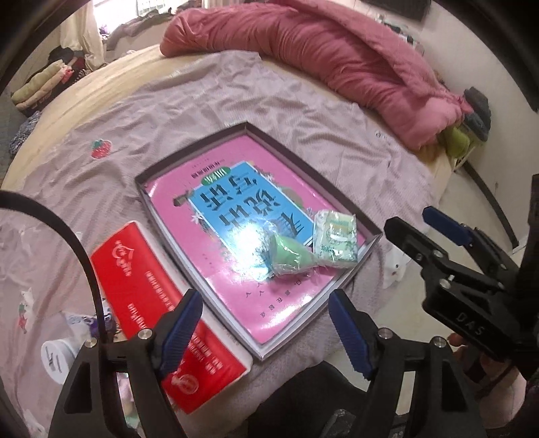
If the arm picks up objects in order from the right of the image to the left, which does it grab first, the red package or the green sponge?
the green sponge
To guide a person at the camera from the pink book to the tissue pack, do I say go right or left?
right
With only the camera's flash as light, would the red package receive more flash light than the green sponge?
yes
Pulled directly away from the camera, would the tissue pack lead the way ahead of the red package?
yes
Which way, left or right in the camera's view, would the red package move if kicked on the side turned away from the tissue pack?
right
